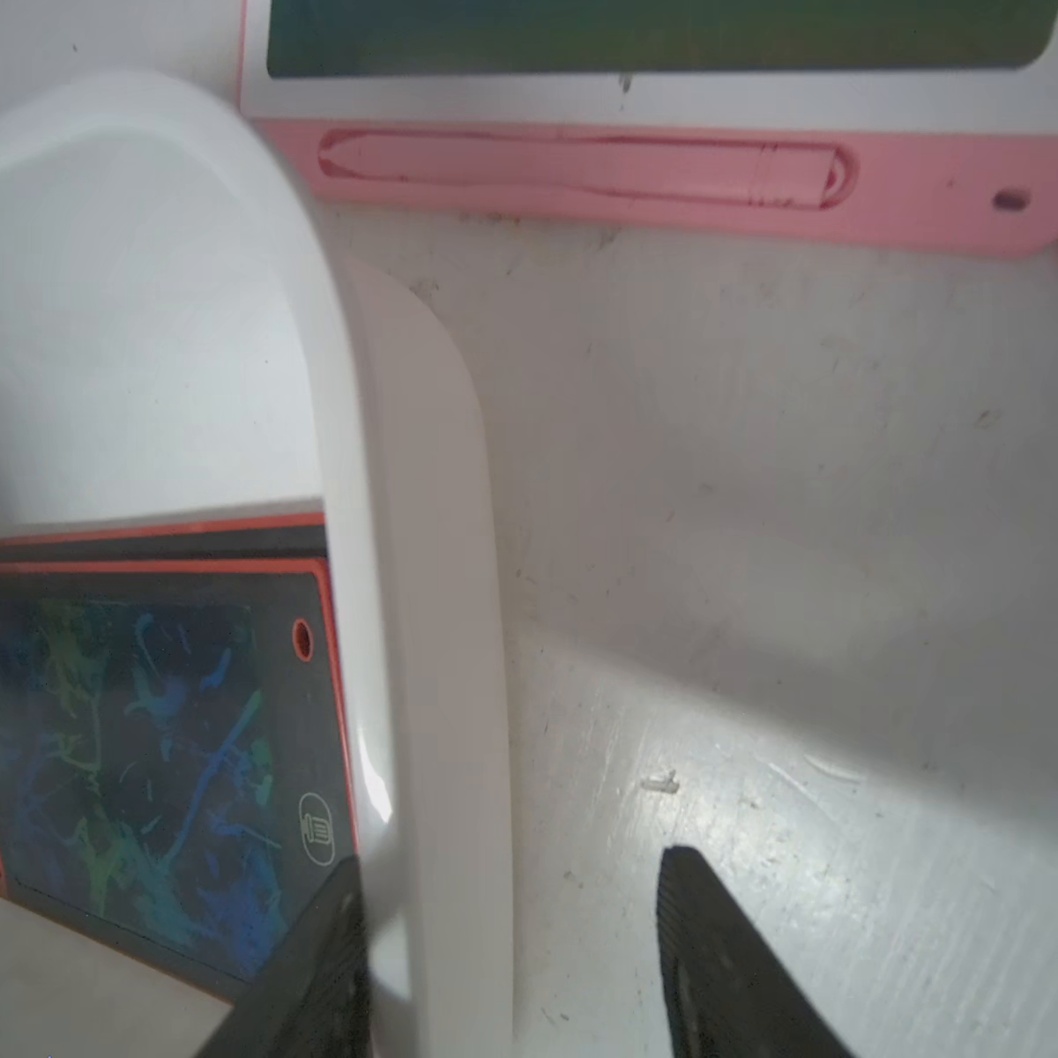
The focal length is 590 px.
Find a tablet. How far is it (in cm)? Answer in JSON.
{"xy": [146, 699], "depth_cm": 17.4}
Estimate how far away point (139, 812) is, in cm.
18.4
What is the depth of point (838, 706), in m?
0.121
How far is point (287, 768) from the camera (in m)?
0.155
